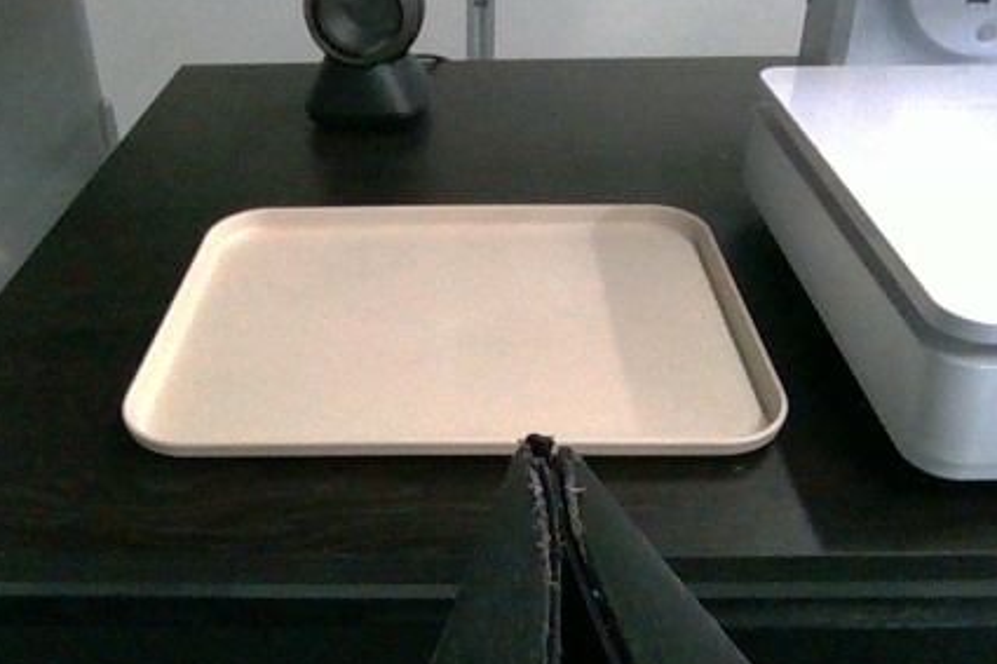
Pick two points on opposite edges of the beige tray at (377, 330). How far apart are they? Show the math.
Real size ~ 30.4 cm
Endpoints: (160, 330), (754, 330)
Size in pixels = 754 - 160 = 594 px
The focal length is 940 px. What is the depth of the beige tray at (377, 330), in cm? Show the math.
Depth = focal length * real size / size in pixels = 940 * 30.4 / 594 = 48.1 cm
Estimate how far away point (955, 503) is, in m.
0.380
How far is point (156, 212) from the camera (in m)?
0.625
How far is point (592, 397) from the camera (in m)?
0.445
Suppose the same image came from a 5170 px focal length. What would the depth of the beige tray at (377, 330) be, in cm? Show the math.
Depth = focal length * real size / size in pixels = 5170 * 30.4 / 594 = 264.6 cm
